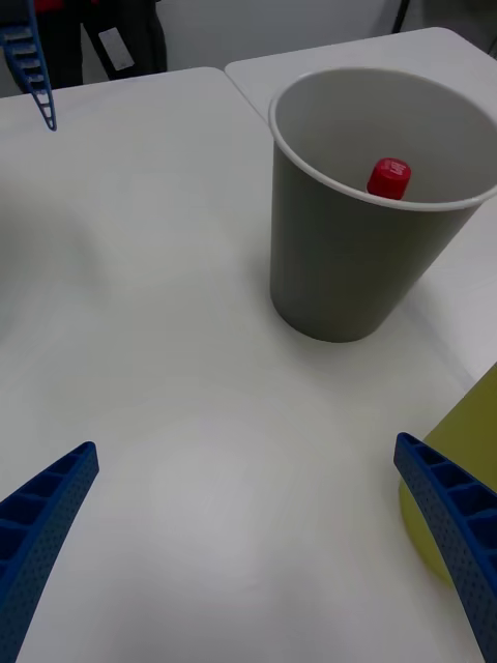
Q1. So how far away from us is point (259, 476) in this picture (centimeters)? Round it.
A1. 40

Q2. which is deeper point (350, 172) or point (158, 241)
A2. point (158, 241)

Q3. Work out which of point (63, 287) and point (314, 270) is closer to the camera.
A3. point (314, 270)

Q4. How far is point (63, 287) to point (303, 439) (centimeters)? Round it.
A4. 34

Q5. So how far away from us is point (361, 460) in this picture (centimeters)? Round it.
A5. 41

Q6. Say the depth of point (303, 439). I need it in centimeters. Round it.
A6. 42

